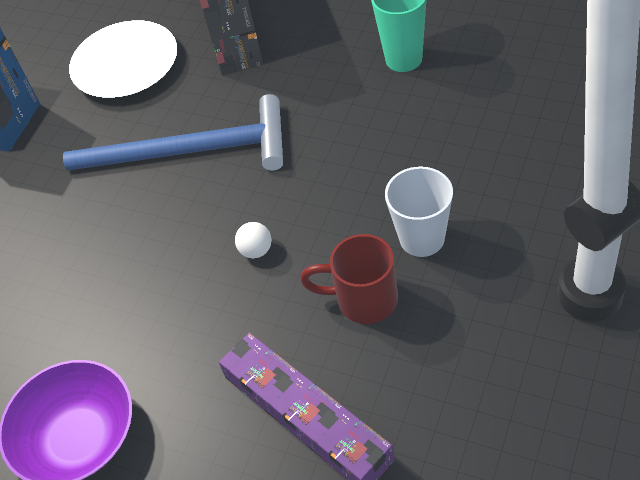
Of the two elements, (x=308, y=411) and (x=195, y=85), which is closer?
(x=308, y=411)

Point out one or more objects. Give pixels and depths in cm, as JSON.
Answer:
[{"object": "mug", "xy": [359, 268], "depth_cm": 107.1}, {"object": "cup", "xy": [401, 32], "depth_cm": 120.4}]

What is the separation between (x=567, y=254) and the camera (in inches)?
41.90

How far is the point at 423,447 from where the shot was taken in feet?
3.120

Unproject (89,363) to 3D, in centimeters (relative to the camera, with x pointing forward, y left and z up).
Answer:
(101.7, 24.9, -13.4)

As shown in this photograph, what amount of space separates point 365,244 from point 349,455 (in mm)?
238

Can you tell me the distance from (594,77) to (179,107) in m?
0.666

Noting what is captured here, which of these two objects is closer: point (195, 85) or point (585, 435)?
point (585, 435)

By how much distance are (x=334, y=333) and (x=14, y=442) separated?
0.359 m

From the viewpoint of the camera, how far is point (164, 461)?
97.9cm

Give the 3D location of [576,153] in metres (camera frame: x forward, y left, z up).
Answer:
(1.148, -0.313, 0.106)

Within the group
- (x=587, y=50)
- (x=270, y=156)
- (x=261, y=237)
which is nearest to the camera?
(x=587, y=50)

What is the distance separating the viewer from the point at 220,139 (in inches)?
47.68

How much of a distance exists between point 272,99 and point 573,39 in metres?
0.413

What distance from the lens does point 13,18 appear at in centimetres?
145.0

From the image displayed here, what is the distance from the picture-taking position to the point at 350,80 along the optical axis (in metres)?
1.274

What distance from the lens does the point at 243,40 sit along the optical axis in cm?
127.4

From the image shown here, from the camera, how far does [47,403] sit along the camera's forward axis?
3.360ft
